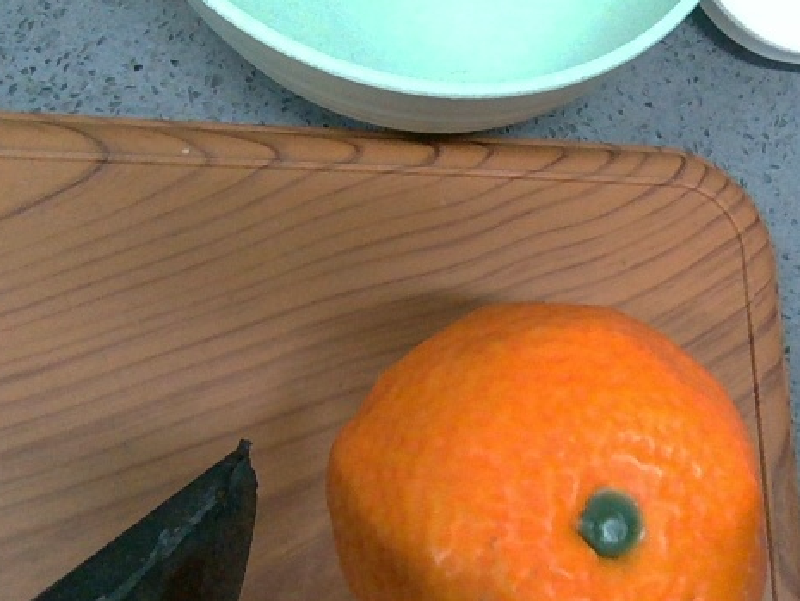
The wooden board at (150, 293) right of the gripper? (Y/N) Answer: N
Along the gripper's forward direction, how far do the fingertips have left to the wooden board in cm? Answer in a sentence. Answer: To be level with the wooden board, the gripper must still advance 6.1 cm.
